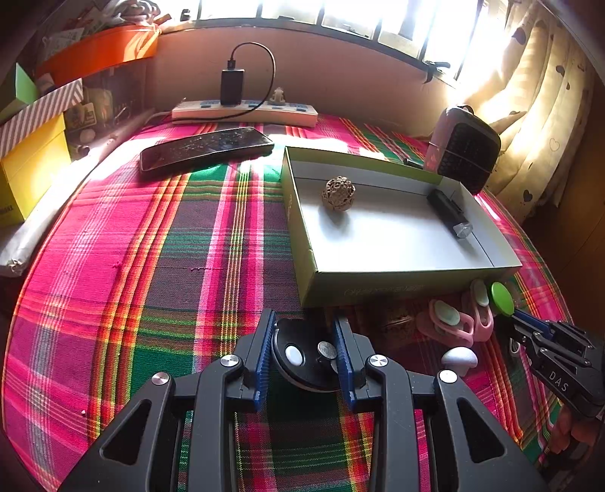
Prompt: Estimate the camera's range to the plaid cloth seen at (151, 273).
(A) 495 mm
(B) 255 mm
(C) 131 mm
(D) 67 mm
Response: (C)

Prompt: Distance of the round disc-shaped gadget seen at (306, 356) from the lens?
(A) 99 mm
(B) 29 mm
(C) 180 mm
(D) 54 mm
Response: (A)

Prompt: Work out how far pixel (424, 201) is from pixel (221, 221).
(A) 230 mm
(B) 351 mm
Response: (A)

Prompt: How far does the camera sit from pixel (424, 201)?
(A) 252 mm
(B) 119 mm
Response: (A)

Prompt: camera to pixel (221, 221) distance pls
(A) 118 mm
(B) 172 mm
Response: (B)

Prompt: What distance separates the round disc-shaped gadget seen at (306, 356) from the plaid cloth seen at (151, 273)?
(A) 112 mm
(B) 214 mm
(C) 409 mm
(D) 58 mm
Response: (A)

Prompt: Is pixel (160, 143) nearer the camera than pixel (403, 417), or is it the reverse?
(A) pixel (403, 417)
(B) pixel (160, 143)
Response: (A)

